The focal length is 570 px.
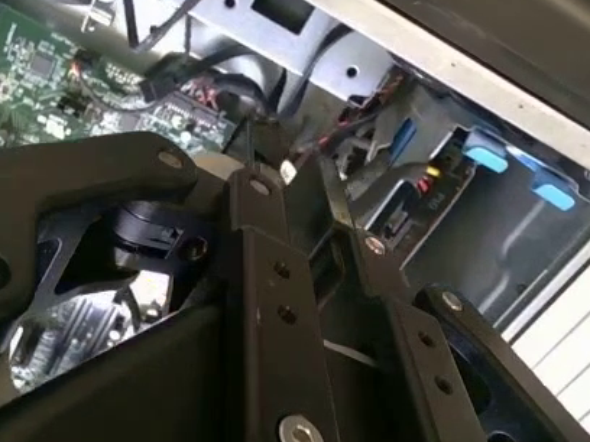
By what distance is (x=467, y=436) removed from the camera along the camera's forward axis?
7.8 cm

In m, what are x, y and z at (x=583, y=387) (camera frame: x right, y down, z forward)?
(0.244, 0.141, 0.505)

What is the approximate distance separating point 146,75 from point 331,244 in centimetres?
25.0

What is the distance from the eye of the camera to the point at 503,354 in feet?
0.354

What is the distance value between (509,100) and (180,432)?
16.1 centimetres

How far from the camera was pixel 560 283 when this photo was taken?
231 millimetres

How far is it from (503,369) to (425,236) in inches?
5.23

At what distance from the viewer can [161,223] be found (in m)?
0.108

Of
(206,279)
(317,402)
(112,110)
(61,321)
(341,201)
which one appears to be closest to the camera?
(317,402)

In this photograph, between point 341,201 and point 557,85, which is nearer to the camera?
point 341,201

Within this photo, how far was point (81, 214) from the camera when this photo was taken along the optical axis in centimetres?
9.1

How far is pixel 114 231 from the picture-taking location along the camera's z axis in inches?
4.14

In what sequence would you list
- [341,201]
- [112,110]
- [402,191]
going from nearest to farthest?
[341,201], [402,191], [112,110]

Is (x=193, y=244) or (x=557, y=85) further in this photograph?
(x=557, y=85)

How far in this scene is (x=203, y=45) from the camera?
0.324 m

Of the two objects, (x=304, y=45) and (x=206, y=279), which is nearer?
(x=206, y=279)

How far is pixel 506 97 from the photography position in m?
0.188

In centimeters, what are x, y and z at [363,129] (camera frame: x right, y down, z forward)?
(3.2, -4.3, 26.8)

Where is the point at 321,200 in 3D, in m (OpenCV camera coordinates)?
(0.006, -0.005, 0.136)

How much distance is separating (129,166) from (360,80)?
6.81 inches

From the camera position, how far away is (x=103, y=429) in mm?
62

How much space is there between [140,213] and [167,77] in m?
0.218

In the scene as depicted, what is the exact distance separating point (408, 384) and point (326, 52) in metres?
0.190
